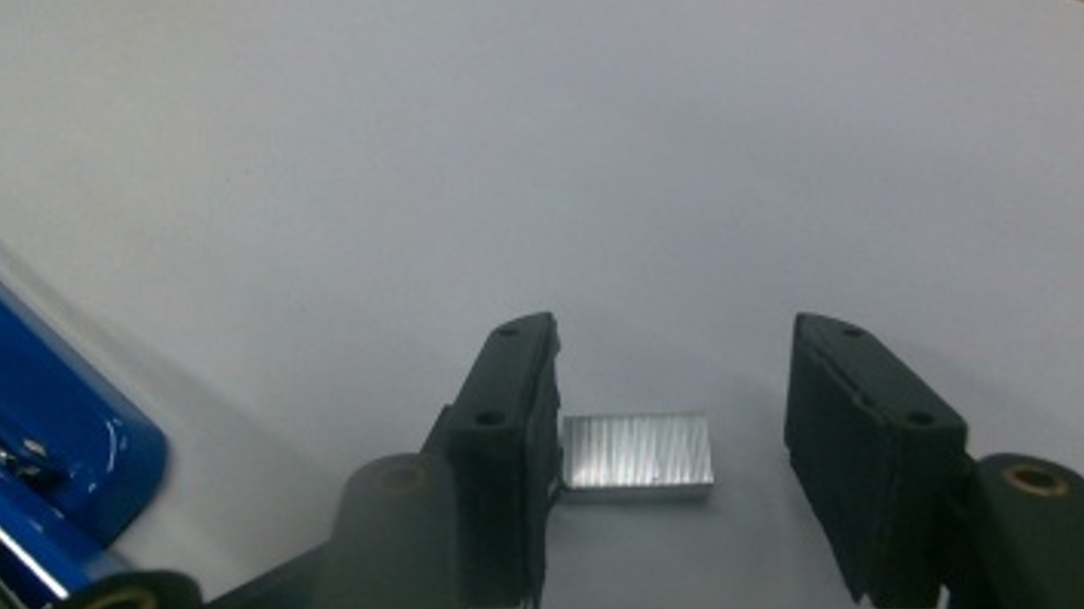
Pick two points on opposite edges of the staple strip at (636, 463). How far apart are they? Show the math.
Real size ≈ 1.4 cm
Endpoints: (636, 414), (636, 500)
Size in the image = 500 - 414 = 86 px
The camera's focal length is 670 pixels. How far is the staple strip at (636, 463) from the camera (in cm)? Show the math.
Distance from the camera = focal length * real size / size in the image = 670 * 1.4 / 86 = 10.9 cm
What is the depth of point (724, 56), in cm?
16.2
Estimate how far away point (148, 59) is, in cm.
16.6
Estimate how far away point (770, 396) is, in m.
0.119
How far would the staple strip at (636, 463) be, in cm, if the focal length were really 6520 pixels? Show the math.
Distance from the camera = focal length * real size / size in the image = 6520 * 1.4 / 86 = 106.1 cm
